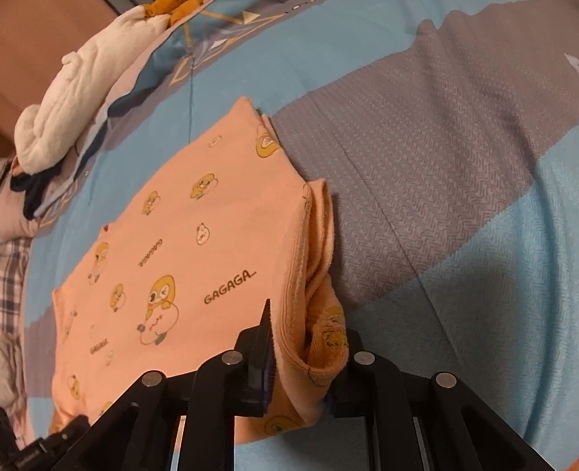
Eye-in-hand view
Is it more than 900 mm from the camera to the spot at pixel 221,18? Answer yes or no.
No.

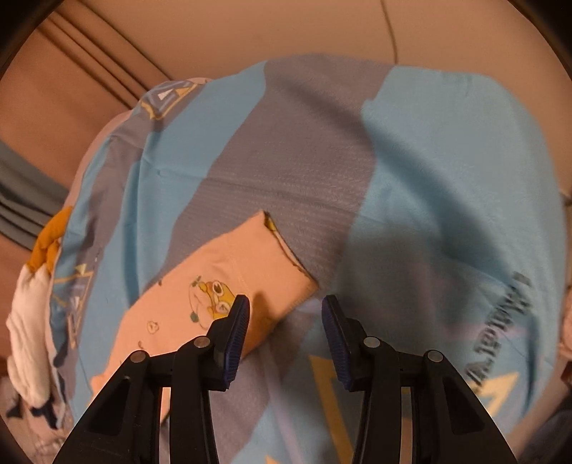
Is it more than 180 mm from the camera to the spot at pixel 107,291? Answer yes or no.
Yes.

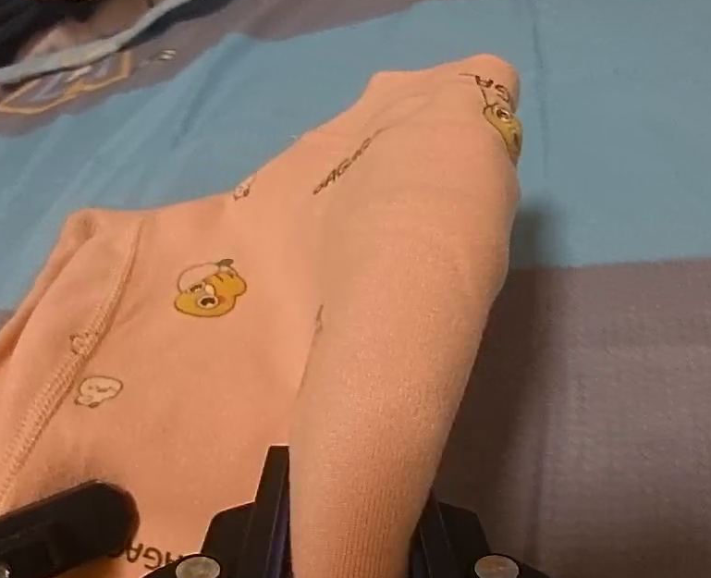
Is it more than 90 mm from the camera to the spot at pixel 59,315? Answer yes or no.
Yes.

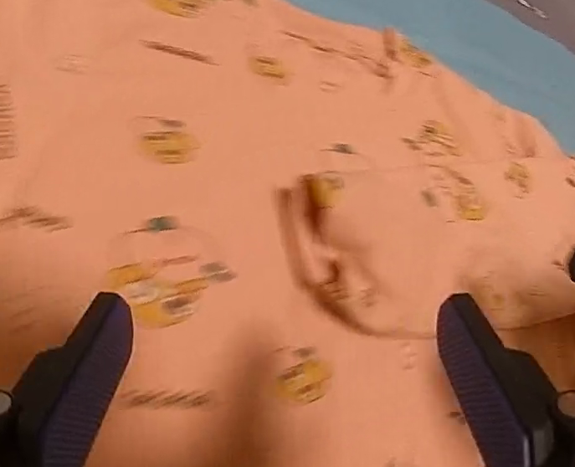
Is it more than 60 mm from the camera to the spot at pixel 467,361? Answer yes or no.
Yes.

